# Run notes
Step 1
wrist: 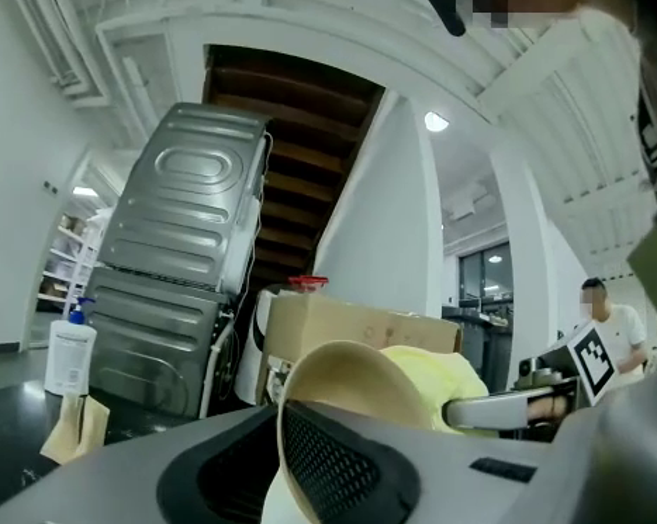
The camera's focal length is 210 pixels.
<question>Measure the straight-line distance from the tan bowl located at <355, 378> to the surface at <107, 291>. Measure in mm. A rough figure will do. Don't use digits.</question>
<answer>eight hundred four millimetres</answer>
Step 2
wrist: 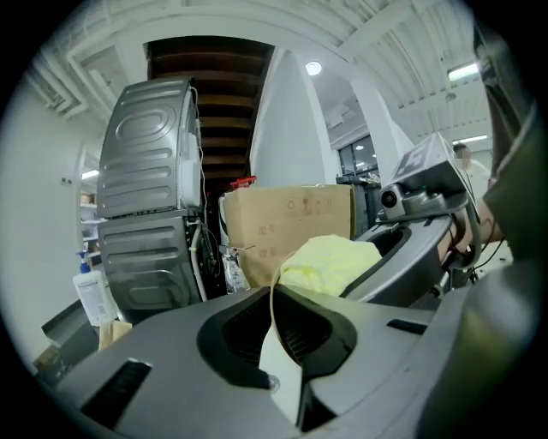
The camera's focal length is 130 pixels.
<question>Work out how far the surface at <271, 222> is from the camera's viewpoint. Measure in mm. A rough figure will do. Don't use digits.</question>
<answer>four hundred millimetres</answer>
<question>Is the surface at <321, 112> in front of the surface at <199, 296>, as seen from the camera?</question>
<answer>no</answer>
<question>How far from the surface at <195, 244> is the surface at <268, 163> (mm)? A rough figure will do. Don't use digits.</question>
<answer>one thousand three hundred eleven millimetres</answer>
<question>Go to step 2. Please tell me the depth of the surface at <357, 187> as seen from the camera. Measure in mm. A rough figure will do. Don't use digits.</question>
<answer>one thousand twenty-nine millimetres</answer>
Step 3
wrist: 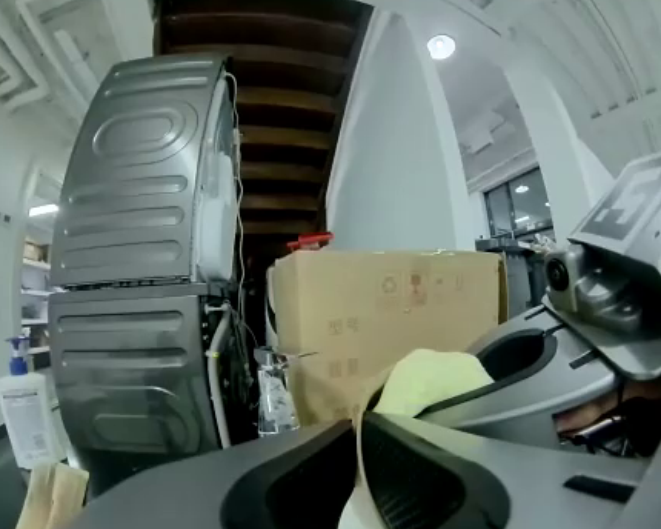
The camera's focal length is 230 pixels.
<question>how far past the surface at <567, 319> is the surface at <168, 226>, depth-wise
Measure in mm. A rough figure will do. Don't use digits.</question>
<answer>four hundred seventy-five millimetres</answer>
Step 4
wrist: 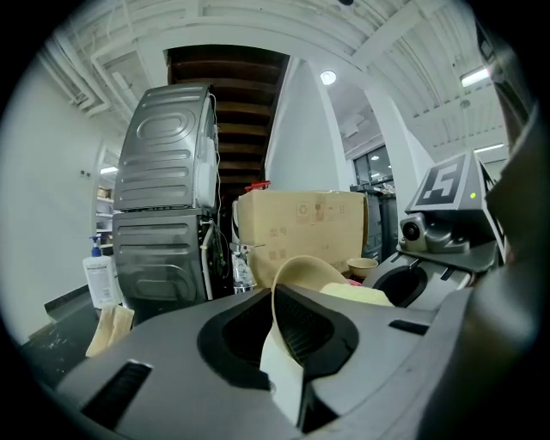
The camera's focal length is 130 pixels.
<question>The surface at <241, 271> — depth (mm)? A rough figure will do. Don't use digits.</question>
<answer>two hundred sixty-eight millimetres</answer>
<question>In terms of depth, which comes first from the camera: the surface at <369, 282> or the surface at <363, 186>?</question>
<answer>the surface at <369, 282></answer>
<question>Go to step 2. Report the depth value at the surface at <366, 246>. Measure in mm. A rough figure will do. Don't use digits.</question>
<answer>eighty-two millimetres</answer>
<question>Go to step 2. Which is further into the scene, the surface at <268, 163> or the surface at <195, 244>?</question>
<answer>the surface at <268, 163></answer>
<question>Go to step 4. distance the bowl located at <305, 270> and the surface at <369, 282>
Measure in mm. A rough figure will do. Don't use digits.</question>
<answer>seventy-three millimetres</answer>
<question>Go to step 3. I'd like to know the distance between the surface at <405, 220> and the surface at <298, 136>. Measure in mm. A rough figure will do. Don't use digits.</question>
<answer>one thousand eighty-six millimetres</answer>
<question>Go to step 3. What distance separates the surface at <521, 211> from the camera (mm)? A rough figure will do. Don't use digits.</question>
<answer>four thousand eighty-six millimetres</answer>
